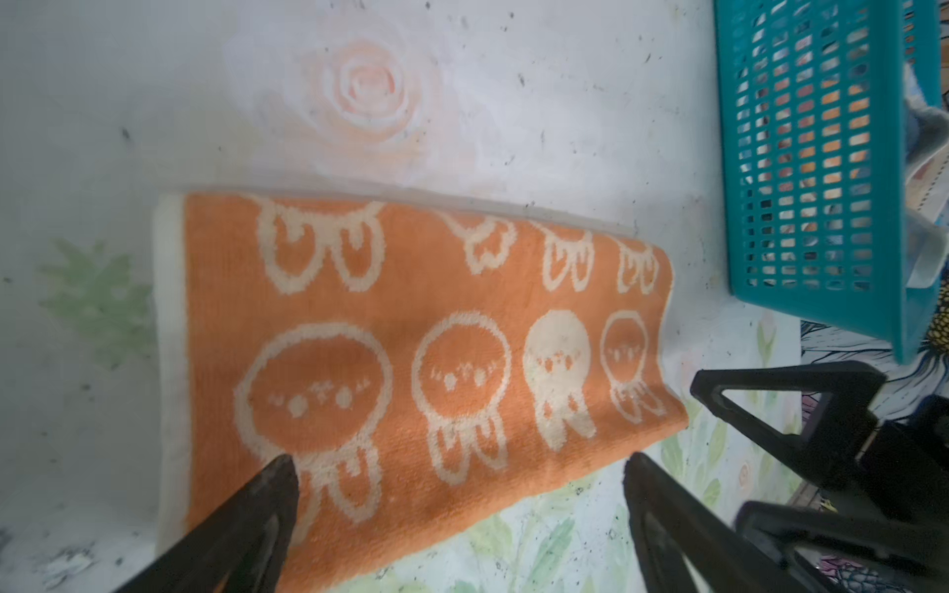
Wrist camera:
With the camera as the reference point, is the orange rabbit-print terry towel seen at x=433, y=351 closer or farther than the green basket seen at x=812, y=58?
(a) closer
(b) farther
Answer: a
Seen from the wrist camera, is moving the green basket seen at x=812, y=58 toward the orange rabbit-print terry towel seen at x=433, y=351 a move to the right or to the left?
(a) right
(b) left
Answer: b
To drag the green basket seen at x=812, y=58 across to the orange rabbit-print terry towel seen at x=433, y=351, does it go up or down in the image?
(a) up
(b) down
Answer: b
